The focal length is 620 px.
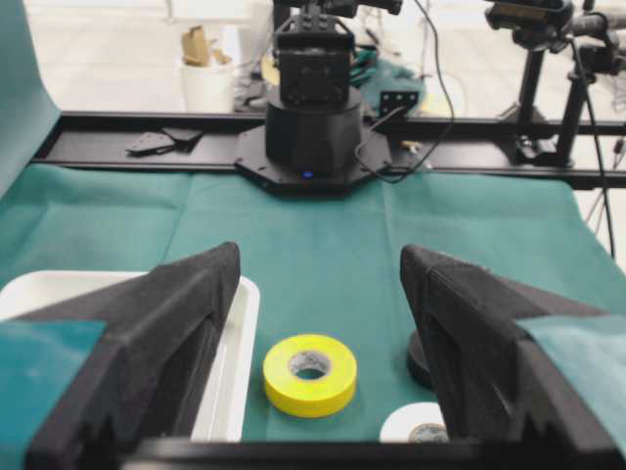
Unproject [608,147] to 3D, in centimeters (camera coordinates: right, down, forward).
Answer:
(43.9, -11.9, 88.8)

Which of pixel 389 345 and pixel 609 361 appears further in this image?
pixel 389 345

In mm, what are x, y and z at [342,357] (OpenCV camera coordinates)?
(33, 104, 505)

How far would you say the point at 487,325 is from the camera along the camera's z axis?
0.349 ft

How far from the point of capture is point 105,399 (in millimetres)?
89

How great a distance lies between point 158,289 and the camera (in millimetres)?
119

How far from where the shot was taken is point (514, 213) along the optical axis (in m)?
0.743

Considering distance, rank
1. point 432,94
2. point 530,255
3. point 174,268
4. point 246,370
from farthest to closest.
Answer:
point 432,94, point 530,255, point 246,370, point 174,268

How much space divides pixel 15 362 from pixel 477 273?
3.47 inches

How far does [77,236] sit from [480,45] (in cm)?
331.9

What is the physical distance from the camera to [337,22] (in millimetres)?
713

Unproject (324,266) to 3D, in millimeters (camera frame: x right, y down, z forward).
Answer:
(22, 38, 647)

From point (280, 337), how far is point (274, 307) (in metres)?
0.042

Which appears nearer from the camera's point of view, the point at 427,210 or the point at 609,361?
the point at 609,361

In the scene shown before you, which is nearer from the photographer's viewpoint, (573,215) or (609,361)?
(609,361)

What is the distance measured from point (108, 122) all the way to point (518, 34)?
58.5 centimetres

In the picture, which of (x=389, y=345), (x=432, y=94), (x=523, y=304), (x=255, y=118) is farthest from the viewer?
(x=432, y=94)

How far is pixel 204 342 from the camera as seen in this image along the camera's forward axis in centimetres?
13.9

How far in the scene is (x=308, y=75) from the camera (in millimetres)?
724

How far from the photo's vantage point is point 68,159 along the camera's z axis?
2.762 feet

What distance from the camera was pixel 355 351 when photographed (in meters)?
0.542

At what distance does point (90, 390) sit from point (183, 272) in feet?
0.145

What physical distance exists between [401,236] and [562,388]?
2.017 ft
